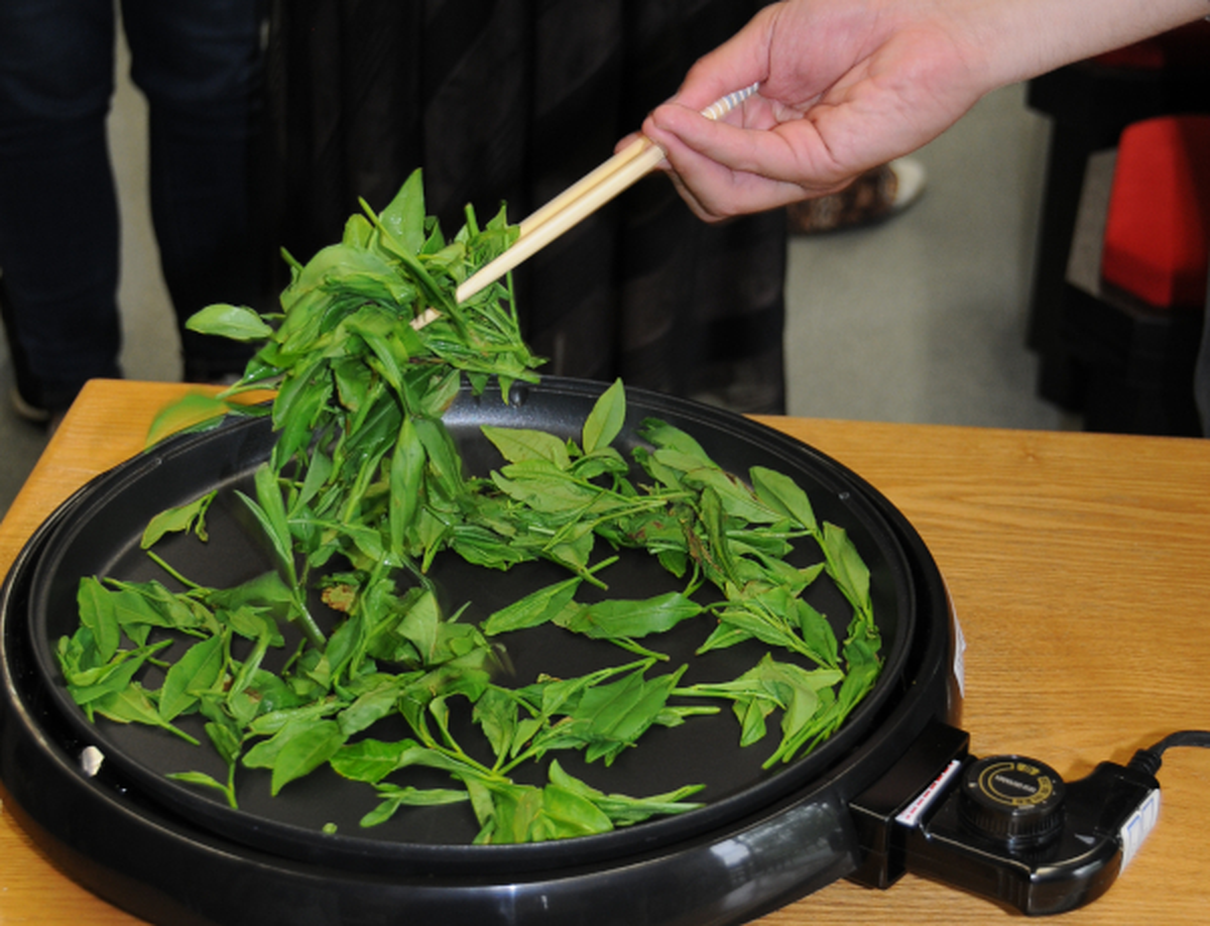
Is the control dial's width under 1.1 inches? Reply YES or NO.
NO
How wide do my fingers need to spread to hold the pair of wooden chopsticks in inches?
0.5
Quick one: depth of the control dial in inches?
28.8
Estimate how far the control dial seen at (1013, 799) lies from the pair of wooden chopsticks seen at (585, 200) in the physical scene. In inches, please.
12.6
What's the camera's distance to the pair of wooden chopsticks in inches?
34.2
